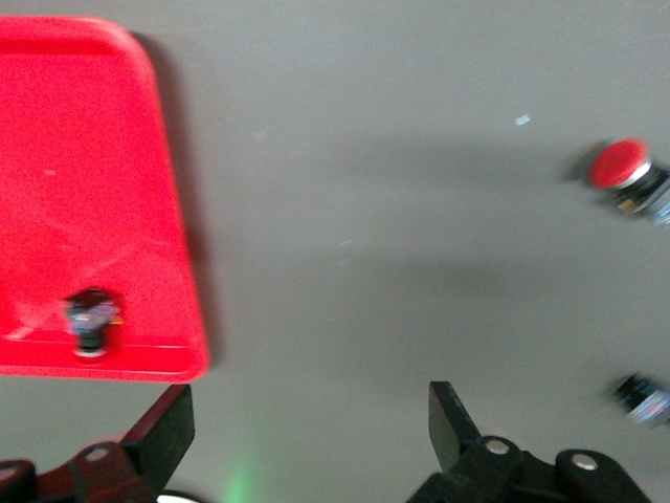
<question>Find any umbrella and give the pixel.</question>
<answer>This photo doesn't show any umbrella.</answer>
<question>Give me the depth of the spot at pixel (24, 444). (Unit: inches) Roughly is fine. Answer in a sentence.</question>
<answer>Relative to the camera, the spot at pixel (24, 444) sits at a depth of 21in.</answer>
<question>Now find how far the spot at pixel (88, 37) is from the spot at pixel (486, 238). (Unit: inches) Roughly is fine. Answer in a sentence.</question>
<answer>The spot at pixel (486, 238) and the spot at pixel (88, 37) are 14in apart.</answer>
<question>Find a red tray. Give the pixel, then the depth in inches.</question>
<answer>(85, 188), 14in</answer>
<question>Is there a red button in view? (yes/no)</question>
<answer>Yes.</answer>
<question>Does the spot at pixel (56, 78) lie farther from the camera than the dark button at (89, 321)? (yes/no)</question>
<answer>No.</answer>
